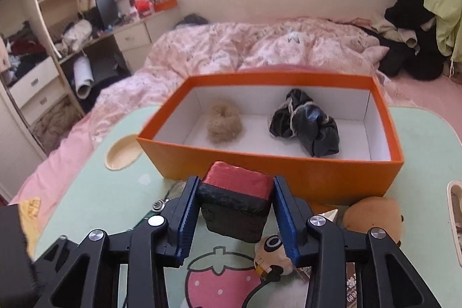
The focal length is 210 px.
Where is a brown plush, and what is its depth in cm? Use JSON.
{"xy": [223, 125], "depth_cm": 24.3}
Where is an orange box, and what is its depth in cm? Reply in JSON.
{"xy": [368, 162], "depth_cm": 12.1}
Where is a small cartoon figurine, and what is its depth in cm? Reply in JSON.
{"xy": [272, 264], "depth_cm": 11.7}
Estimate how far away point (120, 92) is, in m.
0.672
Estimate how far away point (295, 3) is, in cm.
113.1
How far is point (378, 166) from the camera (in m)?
0.120
